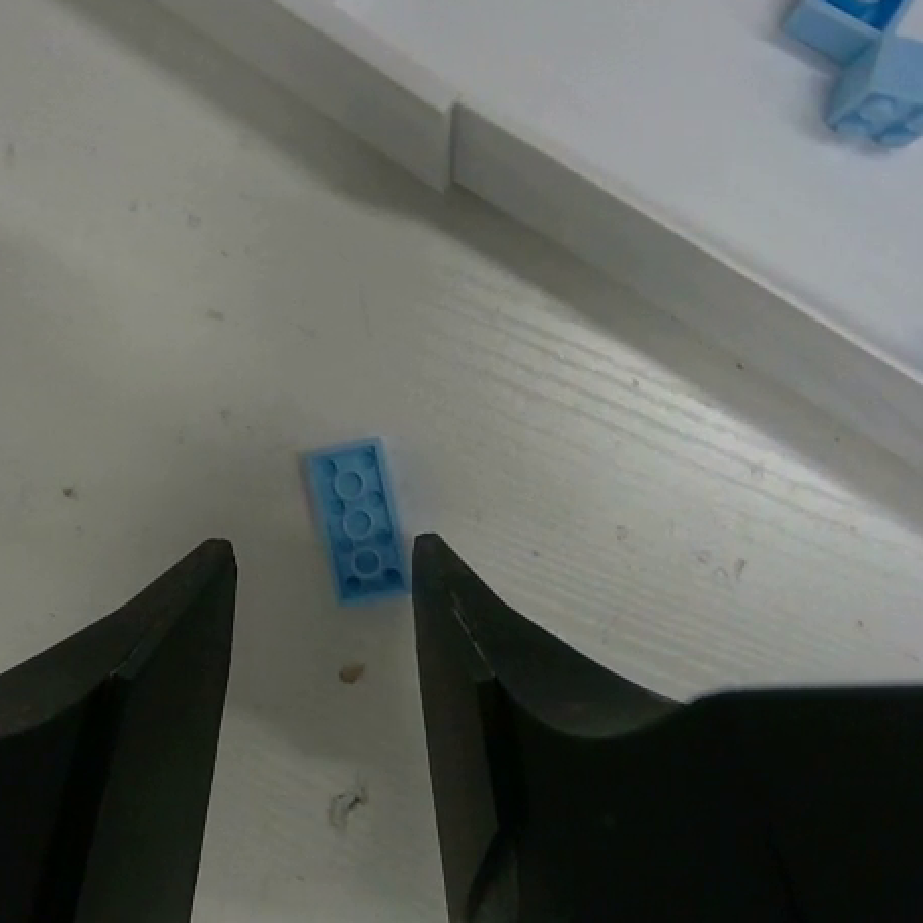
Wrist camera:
How far in the gripper's pointing direction does the shallow white divided plastic tray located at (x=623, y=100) lie beyond the fingertips?
0.070 m
gripper has to go left to reach the shallow white divided plastic tray?
No
Is the pale blue four-stud brick located at (x=907, y=84) inside 0.3 m of the manipulator's finger tips?
Yes
